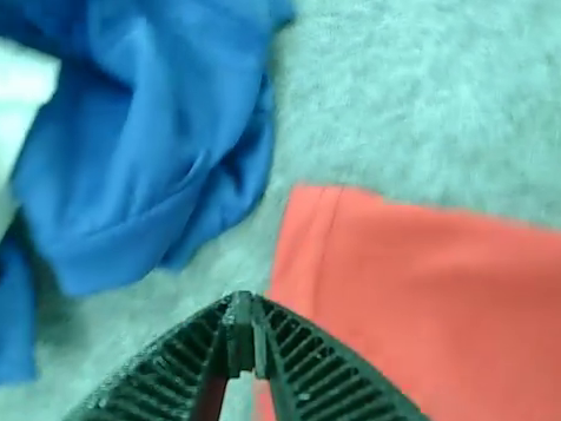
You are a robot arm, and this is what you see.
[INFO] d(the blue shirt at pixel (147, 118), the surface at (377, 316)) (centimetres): 11
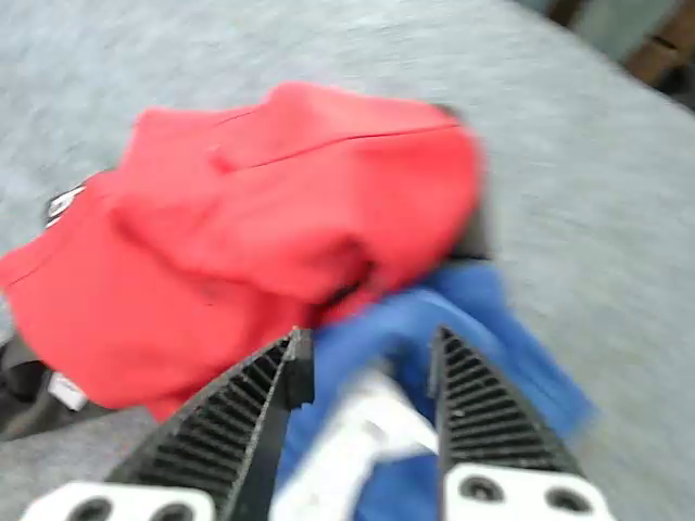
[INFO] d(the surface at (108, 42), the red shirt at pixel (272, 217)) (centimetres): 20
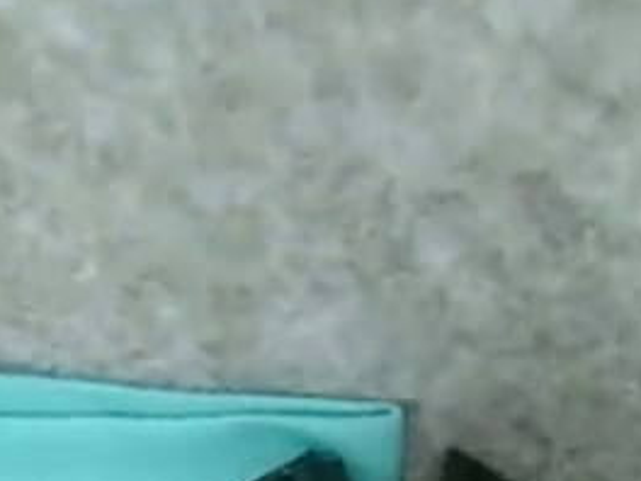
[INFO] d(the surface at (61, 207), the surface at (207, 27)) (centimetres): 2
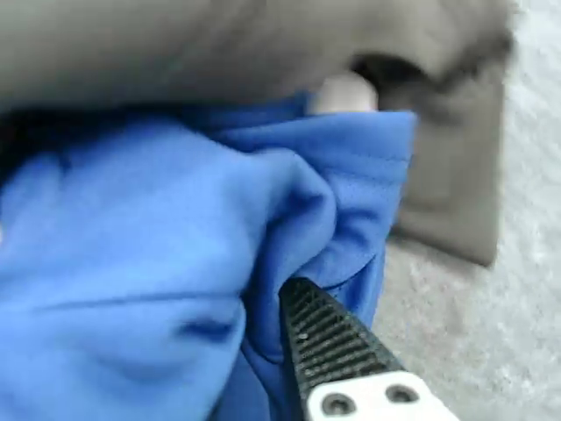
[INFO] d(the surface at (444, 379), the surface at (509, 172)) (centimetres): 8
